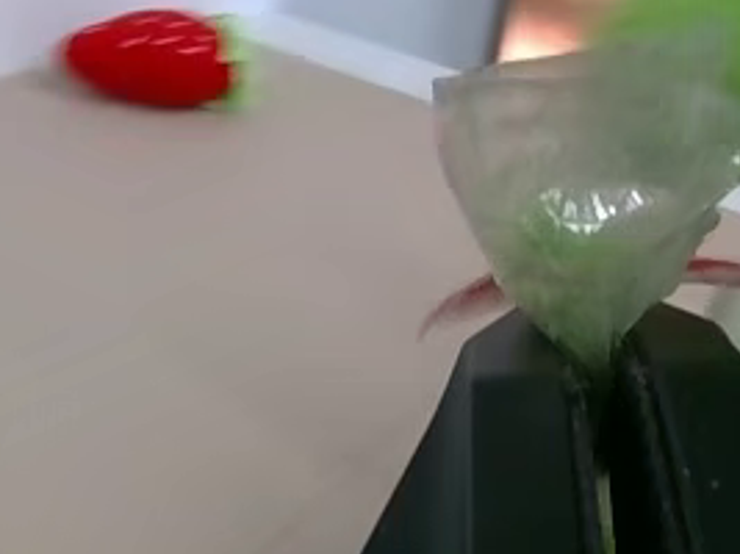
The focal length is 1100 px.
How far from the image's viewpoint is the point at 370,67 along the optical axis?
80.3 cm

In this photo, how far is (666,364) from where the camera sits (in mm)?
78

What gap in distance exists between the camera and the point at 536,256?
3.41 inches

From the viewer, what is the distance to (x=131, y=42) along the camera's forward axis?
0.66m

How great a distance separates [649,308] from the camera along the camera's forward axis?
8.9 cm

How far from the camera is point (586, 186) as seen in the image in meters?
0.09

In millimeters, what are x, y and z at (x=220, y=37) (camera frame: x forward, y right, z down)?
(683, -90, -148)

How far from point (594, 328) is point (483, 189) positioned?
1.5 centimetres

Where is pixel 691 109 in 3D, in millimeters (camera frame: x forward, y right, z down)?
(86, 26, -14)

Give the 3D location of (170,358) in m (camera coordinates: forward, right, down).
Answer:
(0.441, -0.078, 0.032)

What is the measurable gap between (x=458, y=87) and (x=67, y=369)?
14.10 inches

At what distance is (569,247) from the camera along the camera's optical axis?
0.09 metres

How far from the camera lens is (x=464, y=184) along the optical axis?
0.308 ft

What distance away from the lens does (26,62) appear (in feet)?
2.34
